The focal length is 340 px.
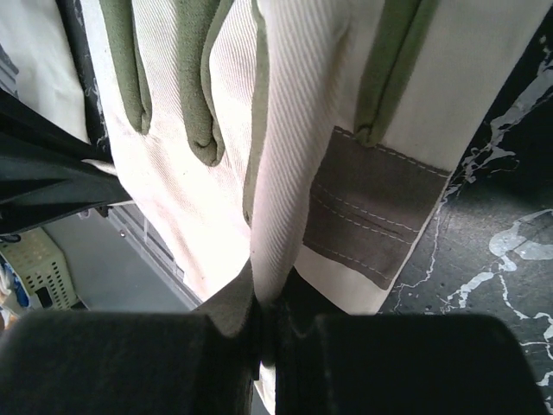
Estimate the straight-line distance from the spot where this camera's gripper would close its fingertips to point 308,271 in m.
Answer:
0.062

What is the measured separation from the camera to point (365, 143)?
0.146 m

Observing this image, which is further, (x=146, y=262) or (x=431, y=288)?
(x=146, y=262)

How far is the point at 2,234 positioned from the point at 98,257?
36.6 centimetres

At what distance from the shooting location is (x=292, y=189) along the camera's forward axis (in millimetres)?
75

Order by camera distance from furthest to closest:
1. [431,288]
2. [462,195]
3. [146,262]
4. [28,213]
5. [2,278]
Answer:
[2,278] > [146,262] > [28,213] > [431,288] > [462,195]

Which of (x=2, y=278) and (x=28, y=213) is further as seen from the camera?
(x=2, y=278)

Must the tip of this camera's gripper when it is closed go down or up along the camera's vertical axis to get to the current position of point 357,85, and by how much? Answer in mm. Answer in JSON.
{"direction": "up", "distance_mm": 71}

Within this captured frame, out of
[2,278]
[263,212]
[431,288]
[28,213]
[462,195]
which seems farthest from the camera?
[2,278]

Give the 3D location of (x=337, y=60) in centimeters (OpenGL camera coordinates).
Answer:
(1.1, 2.7, -6.1)

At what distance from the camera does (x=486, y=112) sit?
0.392 feet

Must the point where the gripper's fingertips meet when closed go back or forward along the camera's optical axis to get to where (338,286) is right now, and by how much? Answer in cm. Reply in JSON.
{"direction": "forward", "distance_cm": 5.2}

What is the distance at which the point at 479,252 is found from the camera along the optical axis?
0.145 m

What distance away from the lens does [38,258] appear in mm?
642

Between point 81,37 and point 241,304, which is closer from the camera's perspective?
point 241,304

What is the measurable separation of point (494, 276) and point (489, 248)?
0.54 inches

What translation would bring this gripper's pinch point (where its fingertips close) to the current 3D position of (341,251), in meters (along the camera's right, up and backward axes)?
(0.037, -0.002, -0.035)

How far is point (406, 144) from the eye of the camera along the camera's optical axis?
0.137 metres

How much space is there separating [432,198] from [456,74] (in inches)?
1.93

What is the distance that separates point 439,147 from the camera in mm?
131

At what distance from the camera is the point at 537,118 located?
0.113m

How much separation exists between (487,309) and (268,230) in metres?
0.129

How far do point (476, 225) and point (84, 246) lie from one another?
0.578 metres

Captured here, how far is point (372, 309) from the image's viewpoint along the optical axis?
0.195 meters

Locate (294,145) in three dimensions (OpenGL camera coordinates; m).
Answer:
(0.003, 0.013, -0.069)

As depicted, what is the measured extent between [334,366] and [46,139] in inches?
7.98

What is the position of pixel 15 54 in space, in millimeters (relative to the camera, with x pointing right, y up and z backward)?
(-275, 165, -352)
